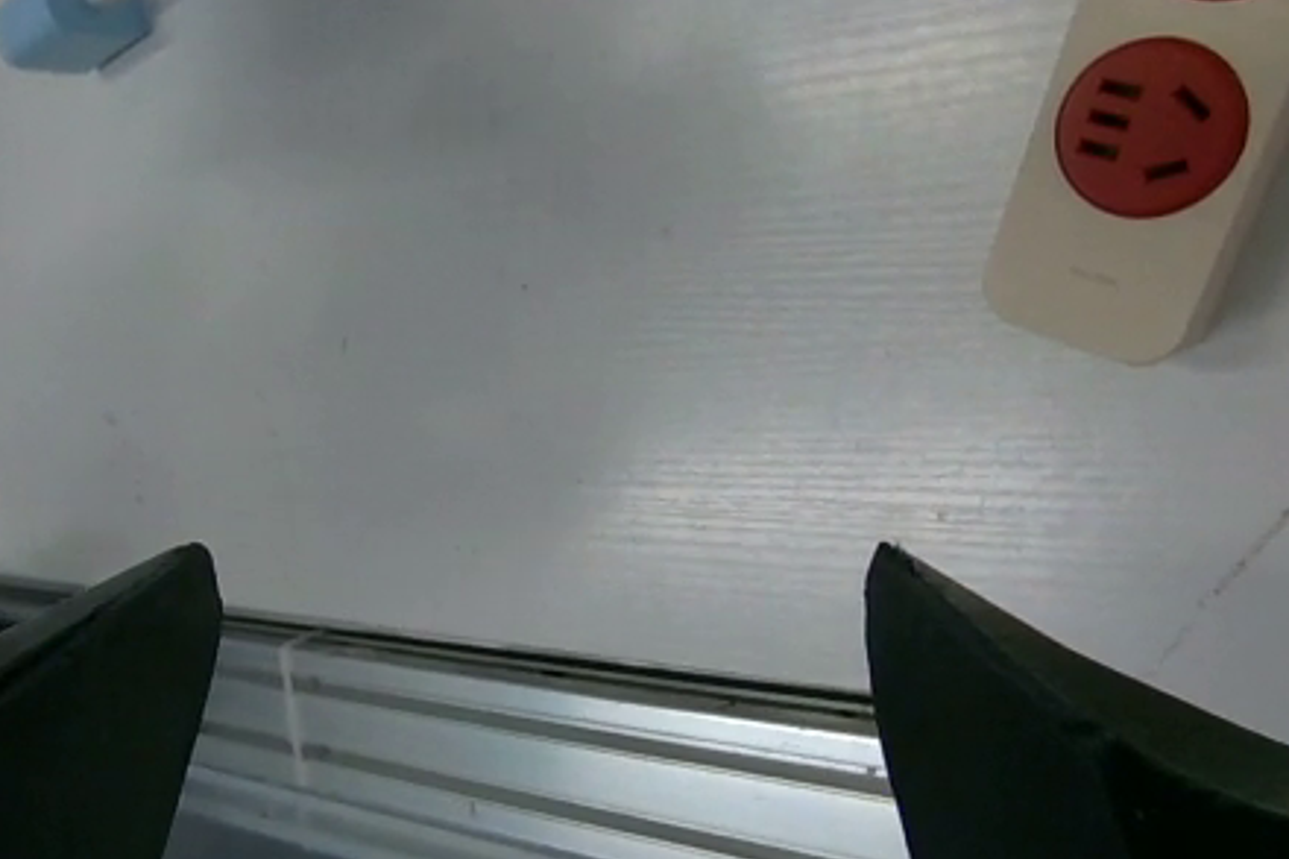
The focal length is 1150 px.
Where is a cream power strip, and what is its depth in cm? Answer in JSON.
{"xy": [1182, 77], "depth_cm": 23.1}
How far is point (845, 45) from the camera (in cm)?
30.1
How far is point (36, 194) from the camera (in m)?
0.535
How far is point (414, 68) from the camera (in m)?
0.387
